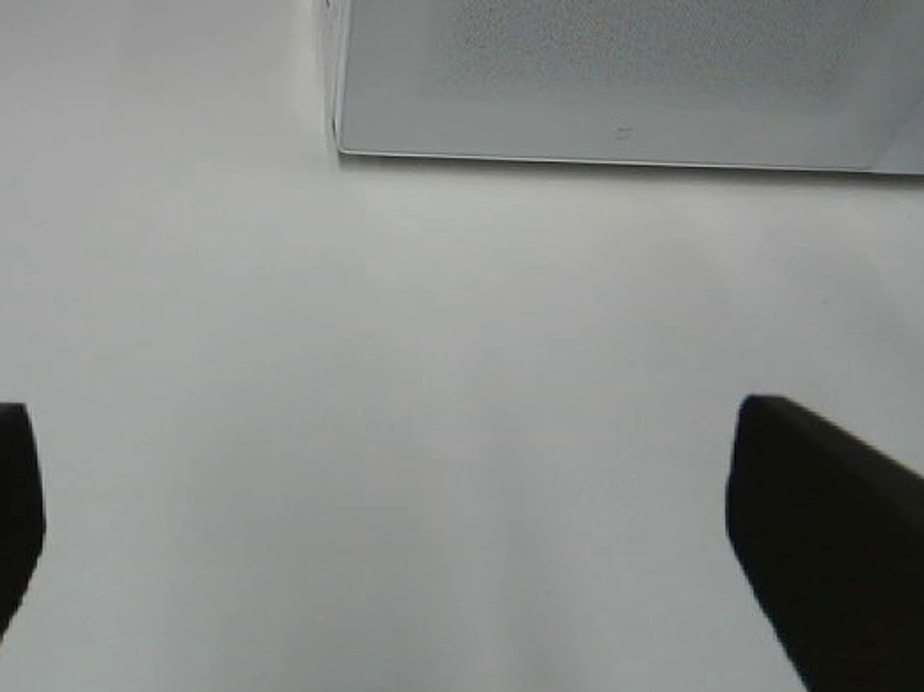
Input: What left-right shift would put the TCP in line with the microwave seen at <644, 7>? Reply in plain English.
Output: Estimate: 13.8 centimeters to the right.
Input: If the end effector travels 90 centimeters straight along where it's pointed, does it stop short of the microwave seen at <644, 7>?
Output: Nope
